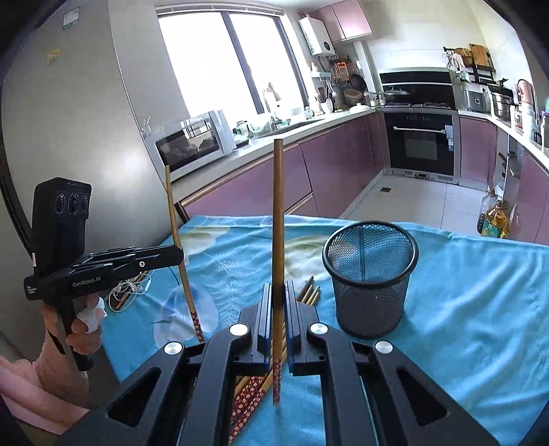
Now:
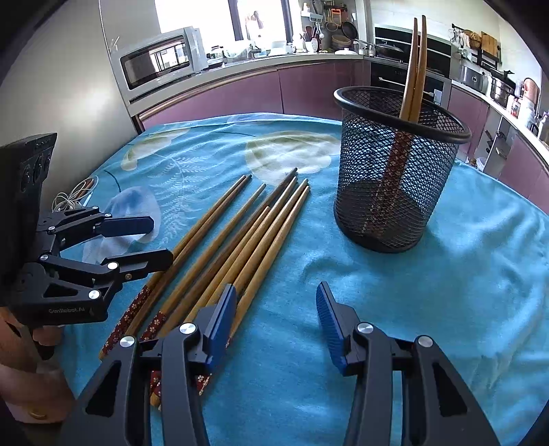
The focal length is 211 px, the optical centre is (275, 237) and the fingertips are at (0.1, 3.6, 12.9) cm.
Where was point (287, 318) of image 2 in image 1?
[299, 381]
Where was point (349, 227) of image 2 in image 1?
[343, 325]
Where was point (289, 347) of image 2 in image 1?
[299, 397]
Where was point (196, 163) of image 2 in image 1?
[239, 268]
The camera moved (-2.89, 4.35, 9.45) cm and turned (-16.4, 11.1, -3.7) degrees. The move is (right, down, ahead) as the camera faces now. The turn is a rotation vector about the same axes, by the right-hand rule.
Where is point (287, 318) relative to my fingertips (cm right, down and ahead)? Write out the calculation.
Same point in image 1: (299, 381)
Lens distortion: too large to triangulate
Depth ≈ 12.3 cm
Right of the camera ≈ 0.7 cm
Down from the camera ≈ 5.0 cm
From the fingertips = (right, down, depth) - fingertips = (0.7, 5.0, 12.3) - (0.1, 3.6, 12.9) = (0.6, 1.4, -0.6) cm
Would closing now pinch that exact spot? maybe
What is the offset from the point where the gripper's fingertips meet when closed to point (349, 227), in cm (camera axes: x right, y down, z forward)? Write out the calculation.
Same point in image 1: (343, 325)
Lens distortion: too large to triangulate
Depth ≈ 15.2 cm
Right of the camera ≈ 5.5 cm
Down from the camera ≈ -0.8 cm
From the fingertips = (right, down, depth) - fingertips = (5.5, -0.8, 15.2) - (0.1, 3.6, 12.9) = (5.4, -4.4, 2.3) cm
Would closing now pinch that exact spot? no
